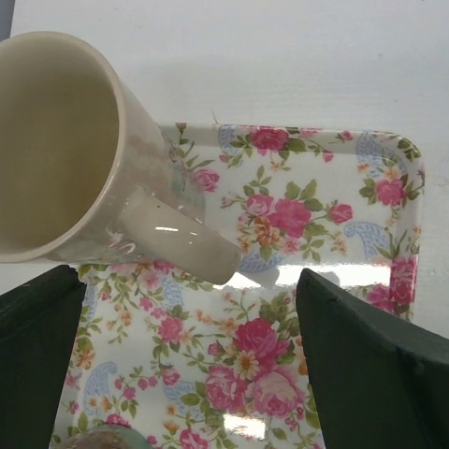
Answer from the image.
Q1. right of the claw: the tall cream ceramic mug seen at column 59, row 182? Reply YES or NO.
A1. NO

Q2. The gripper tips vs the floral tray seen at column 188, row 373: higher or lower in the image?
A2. higher

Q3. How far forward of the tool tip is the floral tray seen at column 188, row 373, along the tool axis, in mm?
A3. about 12 millimeters

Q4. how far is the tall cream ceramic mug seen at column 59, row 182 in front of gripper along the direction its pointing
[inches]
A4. about 3.0 inches

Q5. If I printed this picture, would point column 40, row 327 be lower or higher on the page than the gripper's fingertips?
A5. lower

